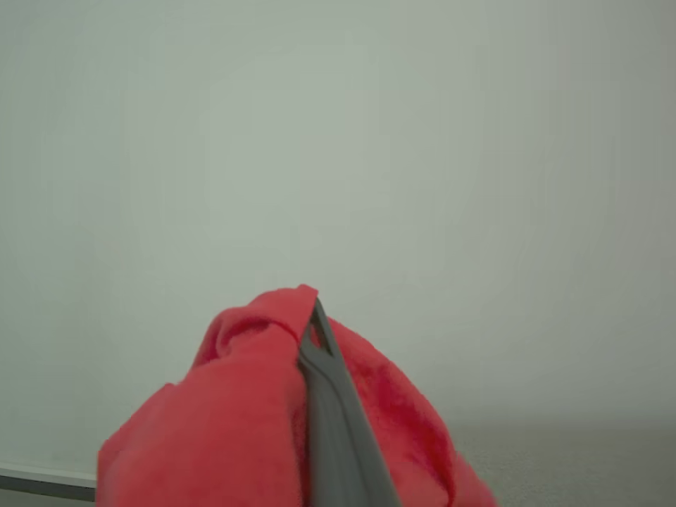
Q1. How much distance separates the camera from point (270,253)? No need to be exact. Tell me briefly.
A1. Somewhere near 547 millimetres.

Q2. What distance separates point (166,327) from the camera? No need to be exact. Tell me briefly.
A2. 559 millimetres.

Q3. how far away is point (354,305) from the camera in this shot
No need to be exact. Tell me briefly.
A3. Estimated at 566 millimetres.

Q4. I'm checking: point (51,105) further than 300 millimetres from the camera? (yes/no)
A4. yes

Q5. What's the distance from my viewpoint to point (465,278)? No need to be exact. Tell me briefly.
A5. Roughly 564 millimetres.

Q6. How far is point (516,255) from where the picture was taken? No need to be exact. Answer in a sentence.
A6. I'd estimate 559 millimetres.

Q7. For this image, is point (562,315) less than 300 millimetres away from the camera? (yes/no)
A7. no

